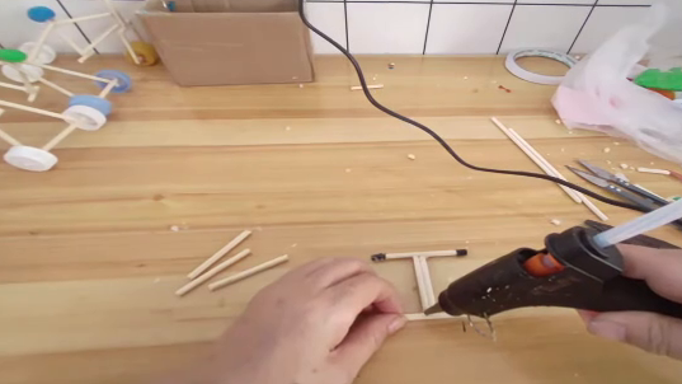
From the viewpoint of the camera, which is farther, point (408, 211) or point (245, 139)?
point (245, 139)

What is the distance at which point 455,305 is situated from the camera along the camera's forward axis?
216mm

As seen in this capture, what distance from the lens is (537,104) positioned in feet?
1.32

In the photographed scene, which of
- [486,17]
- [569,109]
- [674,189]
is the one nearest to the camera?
[674,189]

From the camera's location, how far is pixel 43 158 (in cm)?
35.1

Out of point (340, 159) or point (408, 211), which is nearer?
point (408, 211)

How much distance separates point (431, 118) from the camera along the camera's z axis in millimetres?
391

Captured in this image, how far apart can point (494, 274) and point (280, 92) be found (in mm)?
348

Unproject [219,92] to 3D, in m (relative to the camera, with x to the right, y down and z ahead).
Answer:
(-0.129, -0.144, 0.442)

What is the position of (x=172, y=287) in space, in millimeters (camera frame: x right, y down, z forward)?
(-105, 80, 283)

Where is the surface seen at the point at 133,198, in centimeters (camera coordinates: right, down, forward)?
(-16.1, 0.5, 34.3)

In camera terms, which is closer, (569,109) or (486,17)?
(569,109)

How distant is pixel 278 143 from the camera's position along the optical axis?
383 mm

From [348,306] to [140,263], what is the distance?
164mm

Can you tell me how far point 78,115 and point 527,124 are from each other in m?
0.42

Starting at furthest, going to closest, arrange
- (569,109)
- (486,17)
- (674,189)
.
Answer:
1. (486,17)
2. (569,109)
3. (674,189)

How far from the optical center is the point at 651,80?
1.236 ft

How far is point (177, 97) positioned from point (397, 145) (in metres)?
0.25

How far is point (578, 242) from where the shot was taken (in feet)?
0.51

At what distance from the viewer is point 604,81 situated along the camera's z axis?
0.33m

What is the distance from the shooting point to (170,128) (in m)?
0.41

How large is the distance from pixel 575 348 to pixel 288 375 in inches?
6.66

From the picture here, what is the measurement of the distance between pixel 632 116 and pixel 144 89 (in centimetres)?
49.8
